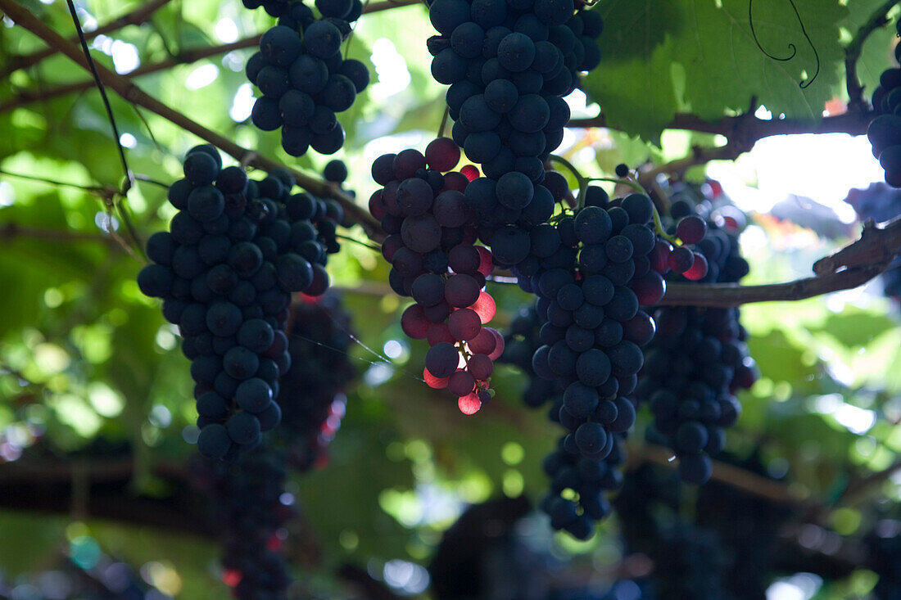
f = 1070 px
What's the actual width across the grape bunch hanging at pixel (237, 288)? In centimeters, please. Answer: About 9.9 cm.
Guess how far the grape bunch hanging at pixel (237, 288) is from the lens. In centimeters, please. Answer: About 56.6 cm.
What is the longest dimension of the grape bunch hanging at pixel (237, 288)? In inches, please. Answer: Probably 6.0 in.
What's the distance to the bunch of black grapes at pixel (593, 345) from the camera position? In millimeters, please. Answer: Approximately 513 mm.
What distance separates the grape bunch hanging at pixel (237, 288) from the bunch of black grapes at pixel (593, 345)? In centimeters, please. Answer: 19.0 cm or so.
